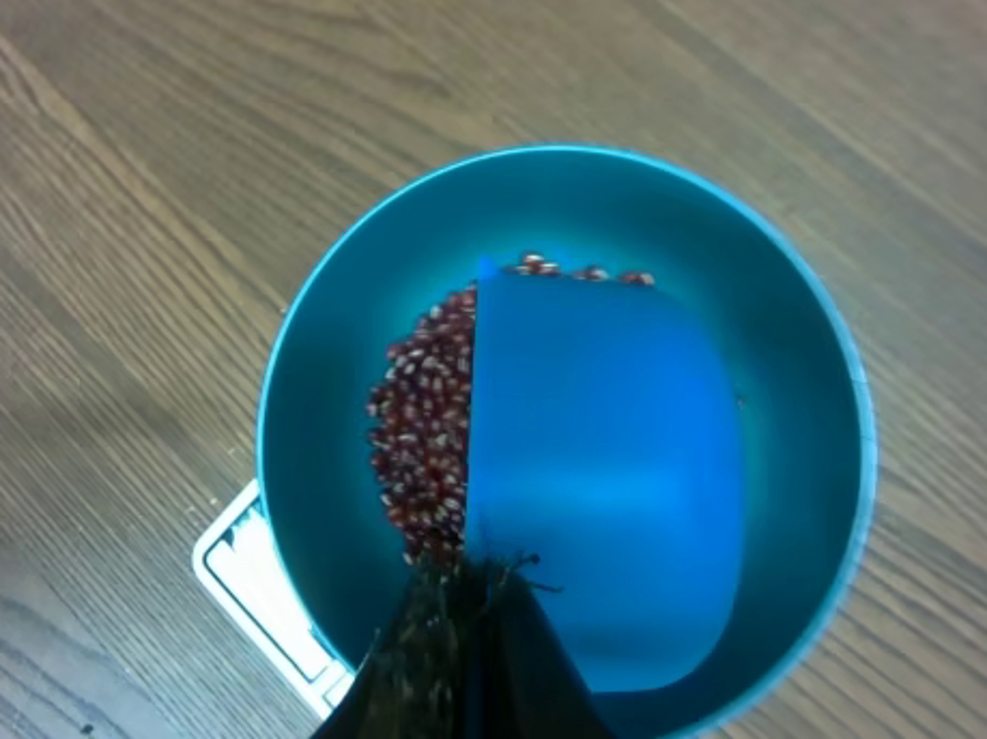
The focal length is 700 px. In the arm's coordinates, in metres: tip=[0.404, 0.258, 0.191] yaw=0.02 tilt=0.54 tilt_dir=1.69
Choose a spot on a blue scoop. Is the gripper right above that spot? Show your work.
Blue scoop: at (605, 435)
Going straight down, the gripper lands at: (517, 483)
Offset right in the image ≈ 0.018 m
Offset up in the image ≈ 0.023 m
Image right, in the arm's axes = (cos(yaw), sin(yaw)) = (cos(0.02), sin(0.02)) = (1.000, 0.020)
Image up, in the arm's axes = (-sin(yaw), cos(yaw)) = (-0.020, 1.000)
Move = offset right × image right + offset up × image up = 0.018 × (1.000, 0.020) + 0.023 × (-0.020, 1.000) = (0.018, 0.023) m
New position = tip + move = (0.404, 0.258) + (0.018, 0.023) = (0.422, 0.281) m
Length of the move = √(0.018² + 0.023²) = 0.029 m
Lined up (within 0.02 m)? 0.029 ≥ 0.02, so no
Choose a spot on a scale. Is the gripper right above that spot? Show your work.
Scale: at (237, 563)
Going straight down, the gripper lands at: (517, 483)
Offset right in the image ≈ -0.112 m
Offset up in the image ≈ -0.033 m
Image right, in the arm's axes = (cos(yaw), sin(yaw)) = (cos(0.02), sin(0.02)) = (1.000, 0.020)
Image up, in the arm's axes = (-sin(yaw), cos(yaw)) = (-0.020, 1.000)
Move = offset right × image right + offset up × image up = -0.112 × (1.000, 0.020) + (-0.033) × (-0.020, 1.000) = (-0.111, -0.035) m
New position = tip + move = (0.404, 0.258) + (-0.111, -0.035) = (0.293, 0.223) m
Length of the move = √((-0.111)² + (-0.035)²) = 0.116 m
Lined up (within 0.02 m)? 0.116 ≥ 0.02, so no
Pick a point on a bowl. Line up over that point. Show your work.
Bowl: at (581, 203)
Going straight down, the gripper lands at: (517, 483)
Offset right in the image ≈ 0.023 m
Offset up in the image ≈ 0.095 m
Image right, in the arm's axes = (cos(yaw), sin(yaw)) = (cos(0.02), sin(0.02)) = (1.000, 0.020)
Image up, in the arm's axes = (-sin(yaw), cos(yaw)) = (-0.020, 1.000)
Move = offset right × image right + offset up × image up = 0.023 × (1.000, 0.020) + 0.095 × (-0.020, 1.000) = (0.021, 0.095) m
New position = tip + move = (0.404, 0.258) + (0.021, 0.095) = (0.425, 0.353) m
Length of the move = √(0.021² + 0.095²) = 0.097 m
Lined up to begin with (within 0.02 m)? 0.097 ≥ 0.02, so no
